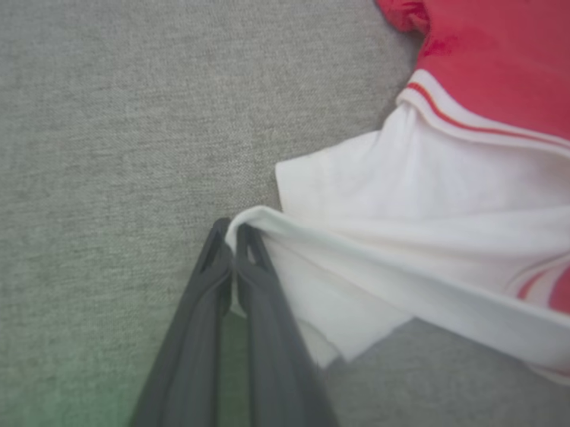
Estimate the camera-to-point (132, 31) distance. Around 4.5 inches.
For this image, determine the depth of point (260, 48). Somewhere near 4.6 inches.
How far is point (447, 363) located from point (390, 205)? Estimated: 2.0 inches.
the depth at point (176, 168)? Approximately 3.9 inches.
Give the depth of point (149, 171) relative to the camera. Its depth is about 3.8 inches.
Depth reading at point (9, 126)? About 3.7 inches.
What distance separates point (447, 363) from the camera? It's roughly 3.8 inches from the lens.
